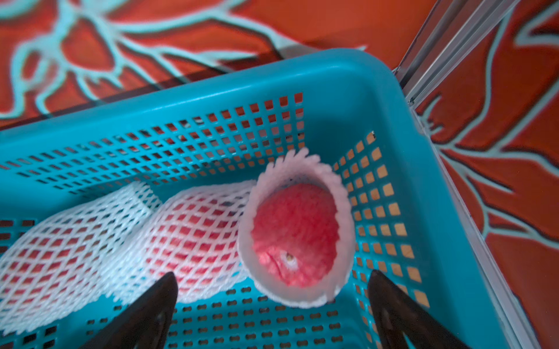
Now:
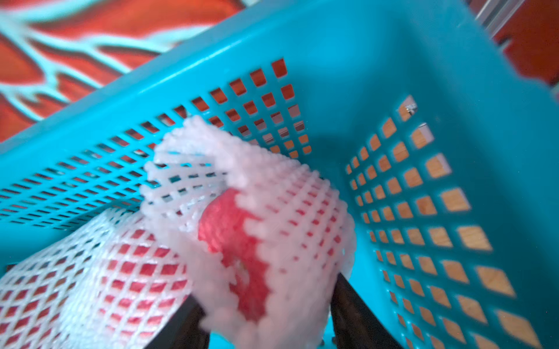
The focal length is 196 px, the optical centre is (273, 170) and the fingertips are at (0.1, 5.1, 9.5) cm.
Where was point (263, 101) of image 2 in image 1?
[282, 115]
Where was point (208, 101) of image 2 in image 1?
[246, 110]
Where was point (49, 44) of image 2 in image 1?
[129, 47]
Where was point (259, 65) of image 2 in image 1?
[286, 94]
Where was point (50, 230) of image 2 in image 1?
[64, 193]
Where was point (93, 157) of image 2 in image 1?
[144, 136]
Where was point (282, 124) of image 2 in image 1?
[290, 133]
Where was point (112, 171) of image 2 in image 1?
[152, 148]
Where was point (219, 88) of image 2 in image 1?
[256, 103]
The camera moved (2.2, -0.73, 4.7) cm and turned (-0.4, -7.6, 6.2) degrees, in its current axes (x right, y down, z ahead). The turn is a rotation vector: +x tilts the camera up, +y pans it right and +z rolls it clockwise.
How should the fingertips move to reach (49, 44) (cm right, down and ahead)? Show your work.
Same point in image 1: (129, 47)
Lens distortion: small
With the camera's turn undone = (129, 47) rotated by (0.4, 7.6, -6.2) degrees = (154, 69)
Disparity in x = 154 - 49 = 105 px
Pixels from centre = 154 - 273 = -119 px
Depth = (focal length * move right - pixels from centre * move ahead) / disparity = (196 * 2.2 - (-119) * 4.7) / 105 = (431.2 - (-559.3)) / 105 = 990.5 / 105 = 9.4 cm
Right of the camera: about -10.8 cm
Down from the camera: about -5.7 cm
From the fingertips = (right, down, depth) - fingertips = (-10.8, -5.7, 9.4) - (0.1, 5.1, 9.5) = (-10.9, -10.8, -0.1) cm
If I closed now, would that point be between the fingertips? no
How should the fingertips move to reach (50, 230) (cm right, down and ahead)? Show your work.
Same point in image 1: (64, 193)
Lens distortion: small
With the camera's turn undone = (64, 193) rotated by (0.4, 7.6, -6.2) degrees = (116, 208)
Disparity in x = 116 - 50 = 66 px
Pixels from centre = 116 - 273 = -157 px
Depth = (focal length * move right - pixels from centre * move ahead) / disparity = (196 * 2.2 - (-157) * 4.7) / 66 = (431.2 - (-737.9)) / 66 = 1169.1 / 66 = 17.7 cm
Right of the camera: about -20.2 cm
Down from the camera: about 5.2 cm
From the fingertips = (right, down, depth) - fingertips = (-20.2, 5.2, 17.7) - (0.1, 5.1, 9.5) = (-20.3, 0.1, 8.2) cm
If I closed now, would that point be between the fingertips? no
